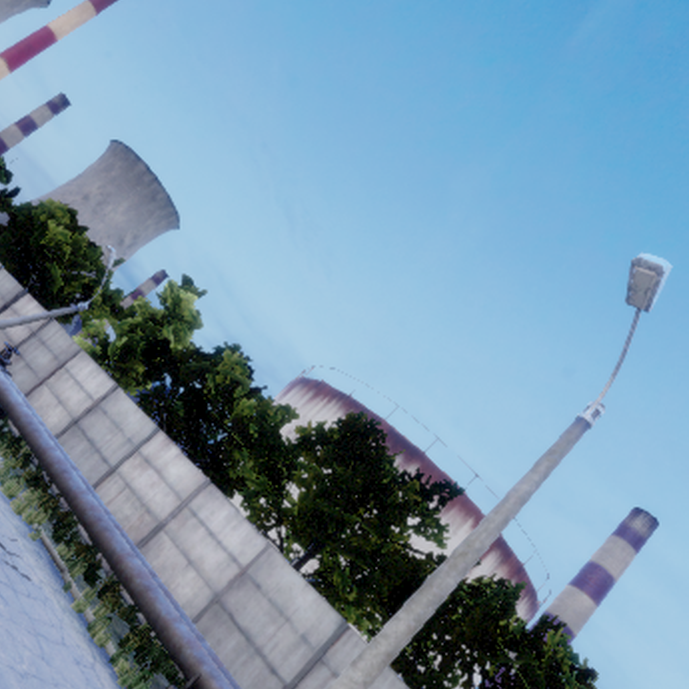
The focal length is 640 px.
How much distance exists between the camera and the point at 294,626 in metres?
14.8

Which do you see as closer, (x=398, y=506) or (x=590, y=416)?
(x=590, y=416)

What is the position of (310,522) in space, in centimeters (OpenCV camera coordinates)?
(-106, 506, 1821)

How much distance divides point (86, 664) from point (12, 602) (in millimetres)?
1760

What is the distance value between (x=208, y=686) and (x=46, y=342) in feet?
55.1

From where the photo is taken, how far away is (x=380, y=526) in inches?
695

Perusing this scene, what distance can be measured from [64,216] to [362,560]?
2566cm

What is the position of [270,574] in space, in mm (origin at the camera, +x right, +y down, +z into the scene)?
(-1900, 5679, 15700)

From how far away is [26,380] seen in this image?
74.9ft

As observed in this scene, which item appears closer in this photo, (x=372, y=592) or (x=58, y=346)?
(x=372, y=592)

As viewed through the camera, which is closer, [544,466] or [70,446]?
[544,466]

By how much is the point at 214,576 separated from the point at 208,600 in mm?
605

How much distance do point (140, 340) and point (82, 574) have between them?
17004mm

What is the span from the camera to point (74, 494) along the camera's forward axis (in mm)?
15016

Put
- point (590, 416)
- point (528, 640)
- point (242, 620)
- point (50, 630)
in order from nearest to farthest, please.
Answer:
1. point (50, 630)
2. point (590, 416)
3. point (242, 620)
4. point (528, 640)

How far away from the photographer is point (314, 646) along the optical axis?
14.4 m

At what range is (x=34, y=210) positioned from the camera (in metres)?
32.1

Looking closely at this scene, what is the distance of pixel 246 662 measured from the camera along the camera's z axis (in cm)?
1454

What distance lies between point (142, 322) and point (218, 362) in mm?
6069

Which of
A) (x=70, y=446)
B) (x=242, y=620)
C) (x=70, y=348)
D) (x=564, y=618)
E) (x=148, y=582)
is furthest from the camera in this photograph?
(x=564, y=618)

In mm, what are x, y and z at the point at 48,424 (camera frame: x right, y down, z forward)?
(-10261, 2750, 21056)

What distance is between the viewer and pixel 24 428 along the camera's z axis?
16898mm

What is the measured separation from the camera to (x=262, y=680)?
1422 centimetres
